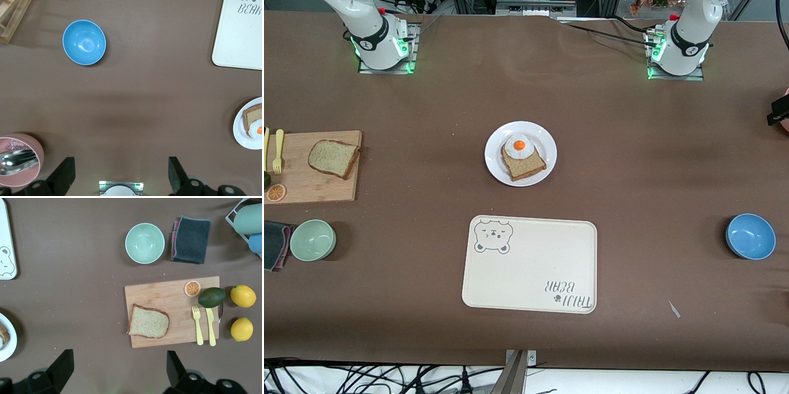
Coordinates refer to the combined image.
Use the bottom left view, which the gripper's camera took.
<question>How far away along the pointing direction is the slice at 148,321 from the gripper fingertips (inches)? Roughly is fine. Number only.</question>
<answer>15</answer>
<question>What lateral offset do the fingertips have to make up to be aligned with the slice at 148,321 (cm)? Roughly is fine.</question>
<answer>right by 7</answer>
